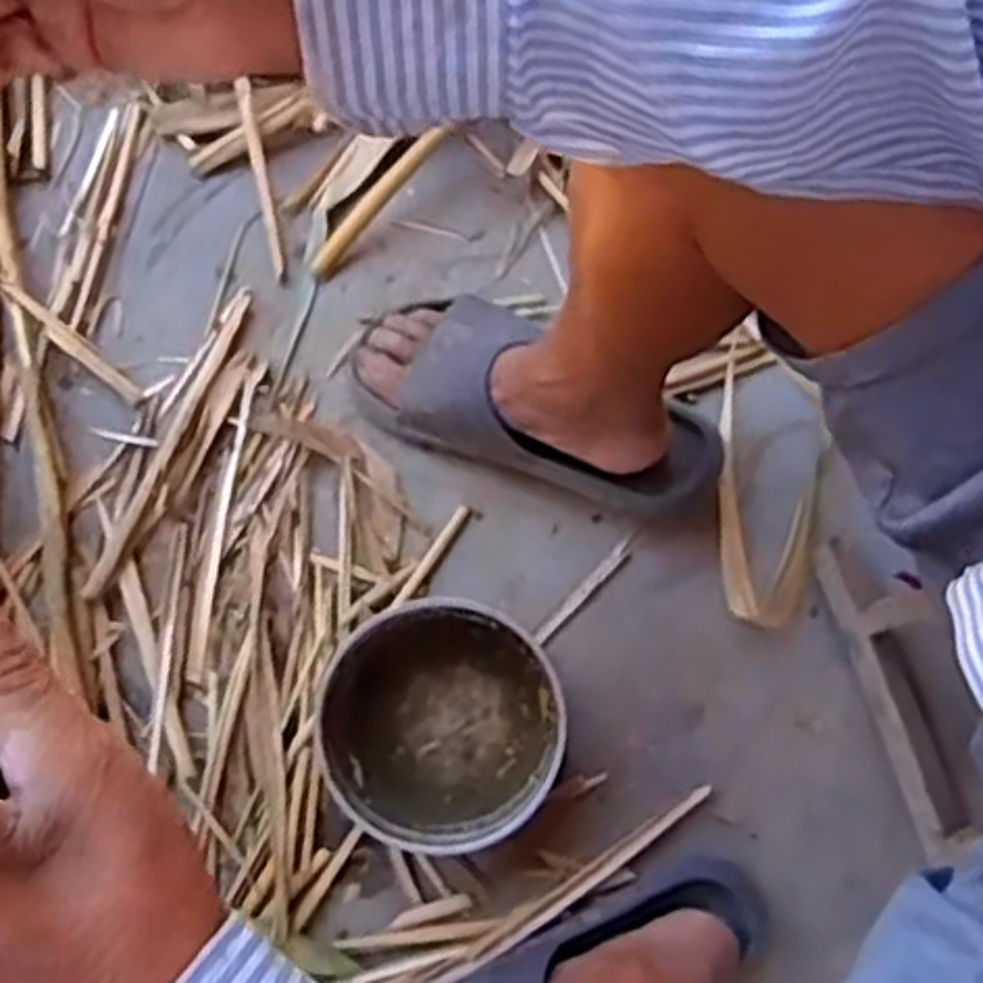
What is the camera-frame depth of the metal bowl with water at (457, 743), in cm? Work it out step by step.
Edge pixels: (441, 598), (441, 856)
Physical size parallel to the image plane: about 17.4 cm
Size in the image = 856 - 598 = 258 px
Focal length: about 1180 px
Depth = focal length * physical size / size in the image = 1180 * 17.4 / 258 = 79.6 cm
